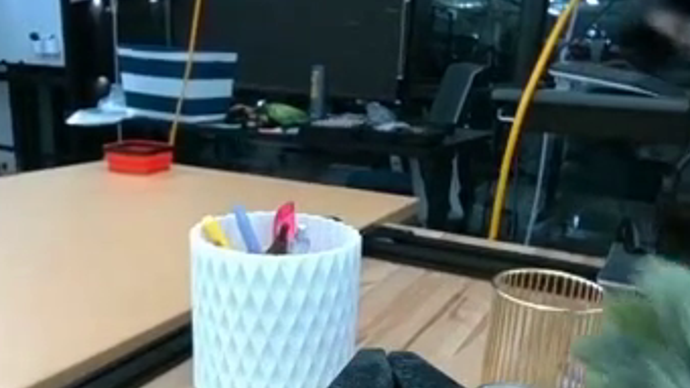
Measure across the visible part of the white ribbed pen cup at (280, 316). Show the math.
True span: about 11.2 cm
Endpoints: (193, 316), (356, 316)
Apparent span = 356 - 193 = 163 px
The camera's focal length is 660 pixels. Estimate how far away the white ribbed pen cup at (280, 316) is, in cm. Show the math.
Depth = focal length * true span / apparent span = 660 * 11.2 / 163 = 45.3 cm
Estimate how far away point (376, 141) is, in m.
2.09
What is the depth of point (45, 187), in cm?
115.9
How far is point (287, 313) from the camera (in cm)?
42.5
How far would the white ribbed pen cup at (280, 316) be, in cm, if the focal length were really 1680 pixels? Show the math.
Depth = focal length * true span / apparent span = 1680 * 11.2 / 163 = 115.4 cm
